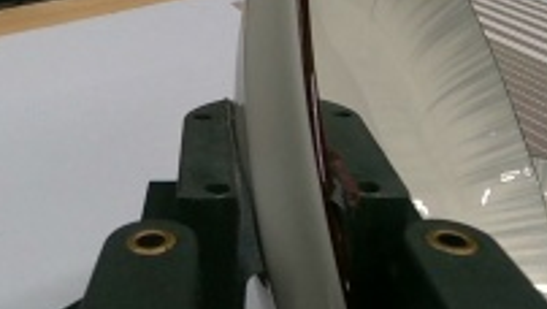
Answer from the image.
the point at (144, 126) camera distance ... 35.9 cm
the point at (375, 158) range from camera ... 9.0 cm
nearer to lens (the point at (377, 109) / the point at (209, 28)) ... The point at (377, 109)
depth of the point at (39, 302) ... 24.4 cm
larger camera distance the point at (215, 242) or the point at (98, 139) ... The point at (98, 139)
